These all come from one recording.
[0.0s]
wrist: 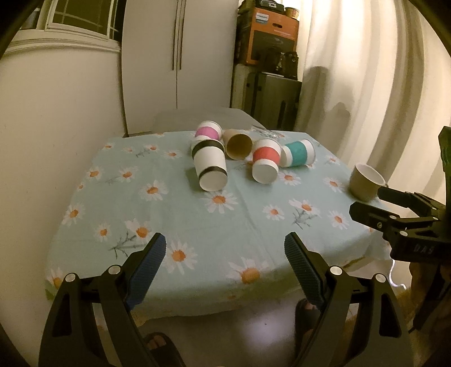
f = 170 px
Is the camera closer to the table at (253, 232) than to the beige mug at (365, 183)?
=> yes
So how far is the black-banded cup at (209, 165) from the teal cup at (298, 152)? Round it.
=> 9 in
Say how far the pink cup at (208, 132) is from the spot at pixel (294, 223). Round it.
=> 12 in
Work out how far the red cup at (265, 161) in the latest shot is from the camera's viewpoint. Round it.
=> 13 in
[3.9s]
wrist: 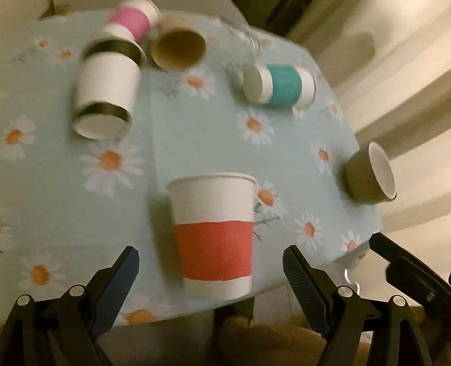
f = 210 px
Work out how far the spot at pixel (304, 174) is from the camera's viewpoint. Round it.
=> 11 in
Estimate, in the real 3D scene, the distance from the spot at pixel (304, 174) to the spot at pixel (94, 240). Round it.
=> 10 in
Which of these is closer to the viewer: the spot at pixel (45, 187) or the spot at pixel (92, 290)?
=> the spot at pixel (92, 290)
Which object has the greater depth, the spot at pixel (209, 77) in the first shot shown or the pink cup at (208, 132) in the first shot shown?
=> the spot at pixel (209, 77) in the first shot shown
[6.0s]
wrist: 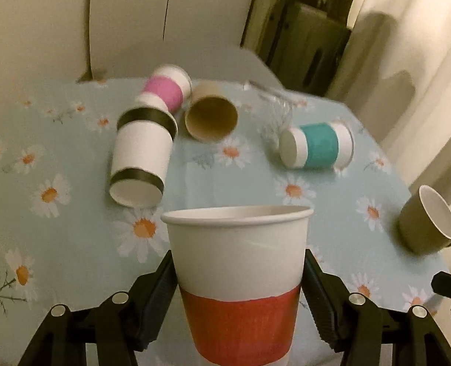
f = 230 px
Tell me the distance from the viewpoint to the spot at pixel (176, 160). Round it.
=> 11 in
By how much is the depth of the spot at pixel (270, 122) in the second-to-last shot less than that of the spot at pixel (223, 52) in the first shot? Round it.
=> 35 in
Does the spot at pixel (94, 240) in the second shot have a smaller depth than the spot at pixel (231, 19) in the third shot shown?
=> yes
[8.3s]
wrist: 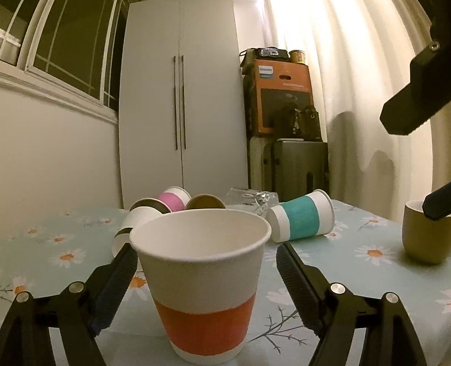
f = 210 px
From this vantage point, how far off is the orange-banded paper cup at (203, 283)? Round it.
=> 3 in
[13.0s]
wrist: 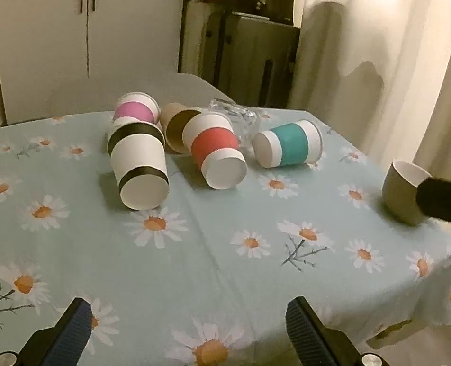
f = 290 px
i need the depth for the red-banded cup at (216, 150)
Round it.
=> 14 in
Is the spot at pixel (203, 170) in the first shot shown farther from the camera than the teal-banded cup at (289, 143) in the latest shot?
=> no
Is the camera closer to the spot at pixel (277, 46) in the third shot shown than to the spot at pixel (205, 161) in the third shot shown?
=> no
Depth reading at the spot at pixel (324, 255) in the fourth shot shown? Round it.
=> 10 in
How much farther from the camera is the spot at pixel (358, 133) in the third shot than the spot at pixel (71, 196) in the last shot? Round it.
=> 5 in
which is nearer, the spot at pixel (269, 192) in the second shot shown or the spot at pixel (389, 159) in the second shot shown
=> the spot at pixel (269, 192) in the second shot shown
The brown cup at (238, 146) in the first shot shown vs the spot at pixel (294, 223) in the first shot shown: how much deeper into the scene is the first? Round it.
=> 6 in
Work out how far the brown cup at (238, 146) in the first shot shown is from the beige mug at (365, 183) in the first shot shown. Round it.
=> 13 in
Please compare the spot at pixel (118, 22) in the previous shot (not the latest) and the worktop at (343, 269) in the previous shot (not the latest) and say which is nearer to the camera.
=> the worktop at (343, 269) in the previous shot (not the latest)
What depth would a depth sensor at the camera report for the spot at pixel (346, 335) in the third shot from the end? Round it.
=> 2 in
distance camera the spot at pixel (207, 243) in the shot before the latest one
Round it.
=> 5 in
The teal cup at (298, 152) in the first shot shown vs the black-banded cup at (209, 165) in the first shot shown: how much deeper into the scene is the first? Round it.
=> 3 in
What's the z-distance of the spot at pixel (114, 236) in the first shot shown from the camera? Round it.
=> 9 in
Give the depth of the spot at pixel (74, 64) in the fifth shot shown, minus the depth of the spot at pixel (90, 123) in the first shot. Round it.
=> 22 in
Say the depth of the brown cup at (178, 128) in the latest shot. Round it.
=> 17 in
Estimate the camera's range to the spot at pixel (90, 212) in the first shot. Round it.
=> 10 in
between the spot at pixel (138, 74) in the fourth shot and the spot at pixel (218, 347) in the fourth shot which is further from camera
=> the spot at pixel (138, 74) in the fourth shot
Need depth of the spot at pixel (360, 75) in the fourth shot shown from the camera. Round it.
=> 31 in
